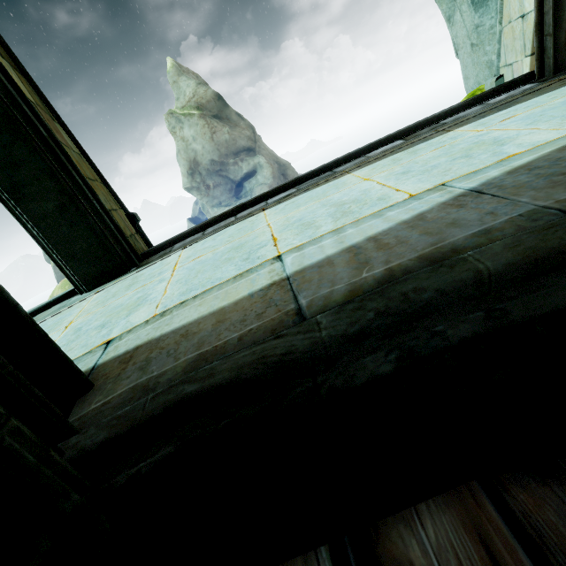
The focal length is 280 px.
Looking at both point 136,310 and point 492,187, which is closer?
point 492,187

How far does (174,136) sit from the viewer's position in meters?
41.0

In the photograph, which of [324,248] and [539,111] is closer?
[324,248]

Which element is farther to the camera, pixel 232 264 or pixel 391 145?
pixel 391 145

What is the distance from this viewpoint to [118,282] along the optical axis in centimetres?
303

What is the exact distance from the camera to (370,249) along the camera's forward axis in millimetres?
1053

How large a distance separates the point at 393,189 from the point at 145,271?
2.44 m

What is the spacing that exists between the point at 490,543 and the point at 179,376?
89 centimetres

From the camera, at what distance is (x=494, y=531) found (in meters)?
0.68

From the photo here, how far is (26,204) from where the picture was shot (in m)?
2.90

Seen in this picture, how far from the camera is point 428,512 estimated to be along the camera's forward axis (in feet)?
2.51

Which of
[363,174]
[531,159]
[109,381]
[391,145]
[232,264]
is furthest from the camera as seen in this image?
[391,145]

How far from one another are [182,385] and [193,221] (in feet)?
211

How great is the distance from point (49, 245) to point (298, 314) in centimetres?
351

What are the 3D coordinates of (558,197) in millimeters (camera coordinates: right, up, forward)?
(799, 248, 821)

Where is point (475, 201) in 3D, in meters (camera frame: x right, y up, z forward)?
(0.71, 0.30, 1.04)

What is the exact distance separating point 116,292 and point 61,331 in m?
0.56

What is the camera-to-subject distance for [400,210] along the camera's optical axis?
1.29 m

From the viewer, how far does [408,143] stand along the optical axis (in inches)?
116

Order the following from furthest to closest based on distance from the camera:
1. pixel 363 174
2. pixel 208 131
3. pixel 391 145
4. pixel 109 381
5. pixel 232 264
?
pixel 208 131 → pixel 391 145 → pixel 363 174 → pixel 232 264 → pixel 109 381

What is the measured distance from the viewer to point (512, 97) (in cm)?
271

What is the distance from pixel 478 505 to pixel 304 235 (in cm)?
126

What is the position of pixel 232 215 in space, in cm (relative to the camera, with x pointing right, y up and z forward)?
(-71, 95, 397)
